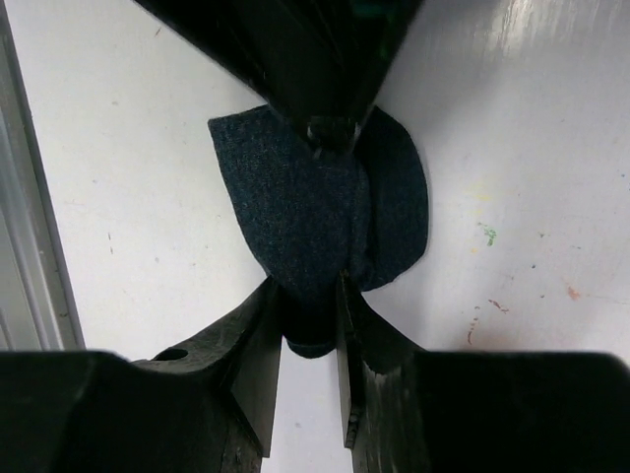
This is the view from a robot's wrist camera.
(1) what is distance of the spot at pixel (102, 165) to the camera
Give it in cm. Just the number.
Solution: 18.5
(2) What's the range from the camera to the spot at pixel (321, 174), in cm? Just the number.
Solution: 12.3
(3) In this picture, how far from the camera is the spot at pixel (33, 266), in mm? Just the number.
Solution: 220
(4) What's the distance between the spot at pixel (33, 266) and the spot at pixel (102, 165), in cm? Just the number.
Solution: 8.7
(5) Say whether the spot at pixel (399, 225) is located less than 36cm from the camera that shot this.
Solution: Yes
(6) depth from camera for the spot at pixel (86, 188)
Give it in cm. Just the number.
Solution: 19.2
